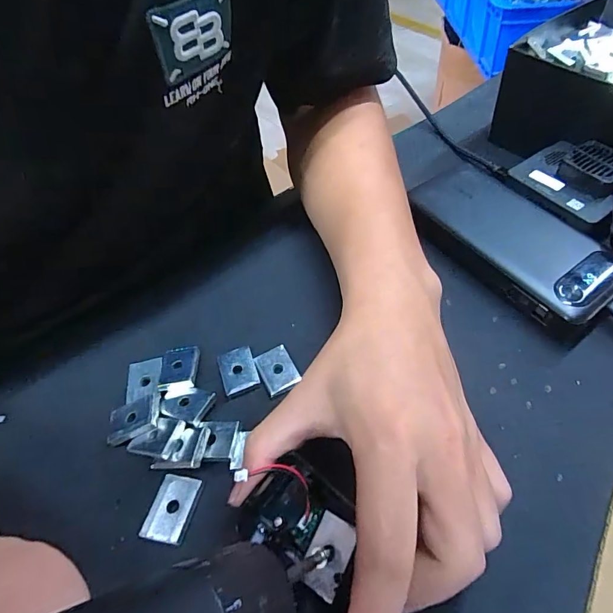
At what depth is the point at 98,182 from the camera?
0.759 feet

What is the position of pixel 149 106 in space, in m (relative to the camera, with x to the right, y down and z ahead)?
(-0.071, -0.095, 0.203)

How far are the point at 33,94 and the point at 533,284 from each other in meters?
0.272

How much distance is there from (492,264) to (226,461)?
204mm

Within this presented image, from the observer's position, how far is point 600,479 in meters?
0.199

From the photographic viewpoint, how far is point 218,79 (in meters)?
0.222

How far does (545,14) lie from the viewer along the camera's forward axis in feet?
2.129

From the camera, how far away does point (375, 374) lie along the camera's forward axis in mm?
184

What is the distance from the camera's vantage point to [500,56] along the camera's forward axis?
740 mm

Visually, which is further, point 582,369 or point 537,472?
point 582,369

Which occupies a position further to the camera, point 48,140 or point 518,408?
point 518,408

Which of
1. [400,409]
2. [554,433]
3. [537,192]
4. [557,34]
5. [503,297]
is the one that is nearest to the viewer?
[400,409]

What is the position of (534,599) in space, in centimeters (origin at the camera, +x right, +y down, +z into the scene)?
(10.1, 12.7, 17.9)

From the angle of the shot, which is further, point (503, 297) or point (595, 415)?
point (503, 297)

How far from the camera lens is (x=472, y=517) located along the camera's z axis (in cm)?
16.3

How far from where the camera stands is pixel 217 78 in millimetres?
221

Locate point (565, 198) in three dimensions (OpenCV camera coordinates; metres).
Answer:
(0.191, -0.080, 0.282)

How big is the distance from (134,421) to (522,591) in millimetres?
207

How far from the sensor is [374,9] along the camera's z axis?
10.22 inches

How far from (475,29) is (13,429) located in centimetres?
104.1

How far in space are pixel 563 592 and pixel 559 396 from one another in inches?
3.74

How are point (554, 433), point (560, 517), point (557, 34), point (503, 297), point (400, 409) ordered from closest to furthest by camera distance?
point (400, 409), point (560, 517), point (554, 433), point (503, 297), point (557, 34)

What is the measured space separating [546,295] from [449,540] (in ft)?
0.524
